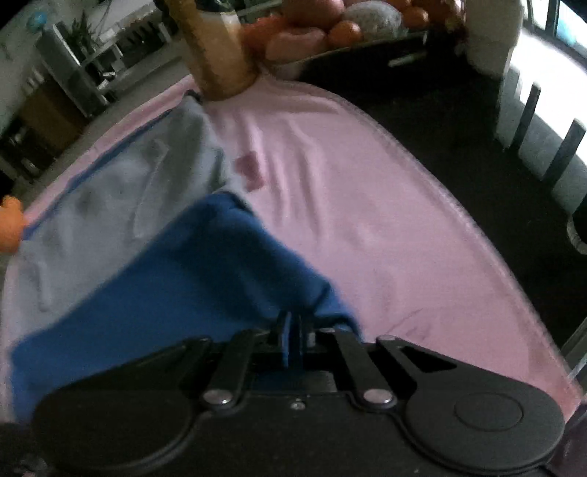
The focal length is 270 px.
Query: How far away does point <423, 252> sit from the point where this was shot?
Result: 17 centimeters
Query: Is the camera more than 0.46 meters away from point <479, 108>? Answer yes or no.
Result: no
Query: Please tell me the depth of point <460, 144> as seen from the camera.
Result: 20 centimeters
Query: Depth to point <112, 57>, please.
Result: 127 centimeters
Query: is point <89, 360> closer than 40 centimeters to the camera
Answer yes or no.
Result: yes
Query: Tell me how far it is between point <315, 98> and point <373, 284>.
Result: 21 centimeters
